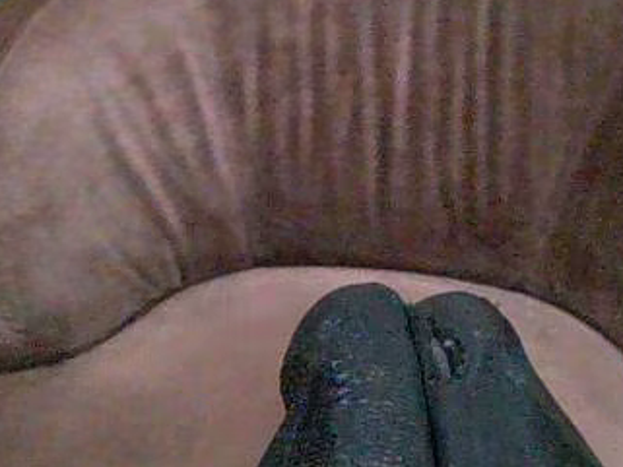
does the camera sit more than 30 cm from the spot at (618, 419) Yep
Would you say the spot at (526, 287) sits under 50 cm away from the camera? Nope
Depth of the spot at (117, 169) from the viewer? 73 cm
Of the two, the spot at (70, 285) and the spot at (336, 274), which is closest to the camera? The spot at (70, 285)
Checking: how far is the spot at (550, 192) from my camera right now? 74 cm
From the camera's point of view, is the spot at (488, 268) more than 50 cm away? Yep
